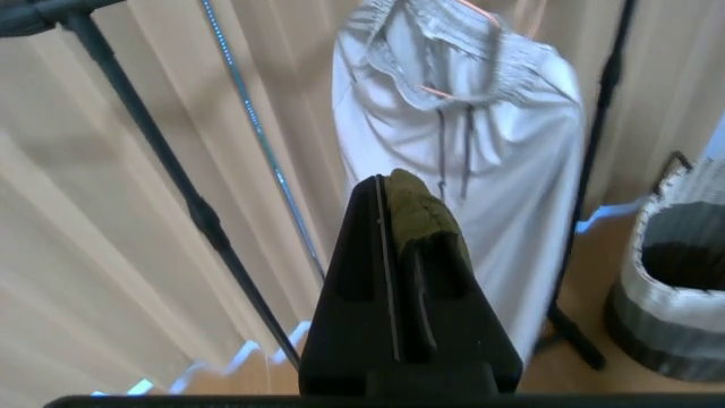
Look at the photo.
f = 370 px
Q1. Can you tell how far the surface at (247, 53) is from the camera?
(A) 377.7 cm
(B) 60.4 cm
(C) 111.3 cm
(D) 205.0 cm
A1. B

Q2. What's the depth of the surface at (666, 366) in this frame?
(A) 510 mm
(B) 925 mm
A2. B

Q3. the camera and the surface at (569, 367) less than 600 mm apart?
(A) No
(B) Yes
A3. A

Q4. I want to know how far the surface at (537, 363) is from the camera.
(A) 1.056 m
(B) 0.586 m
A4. A

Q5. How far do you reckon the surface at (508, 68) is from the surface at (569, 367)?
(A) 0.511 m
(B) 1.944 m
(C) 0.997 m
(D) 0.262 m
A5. C

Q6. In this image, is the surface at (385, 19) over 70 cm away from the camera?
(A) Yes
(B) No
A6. B

